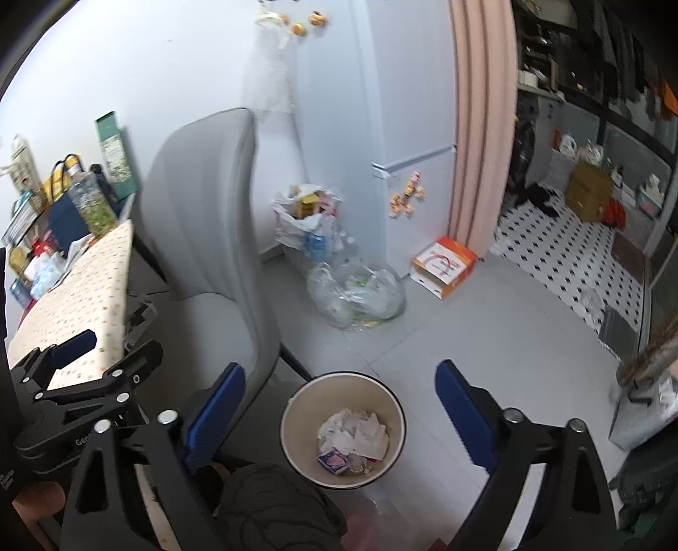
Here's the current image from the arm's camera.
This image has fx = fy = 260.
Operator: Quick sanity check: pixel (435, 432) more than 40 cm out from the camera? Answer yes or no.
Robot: yes
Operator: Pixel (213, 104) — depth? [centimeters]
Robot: 75.1 cm
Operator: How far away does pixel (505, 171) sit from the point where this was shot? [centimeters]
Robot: 80.8 cm
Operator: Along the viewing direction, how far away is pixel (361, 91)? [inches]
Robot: 23.5 in
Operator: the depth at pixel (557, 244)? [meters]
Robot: 1.227 m
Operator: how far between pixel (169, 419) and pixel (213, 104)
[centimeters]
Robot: 113.3 cm
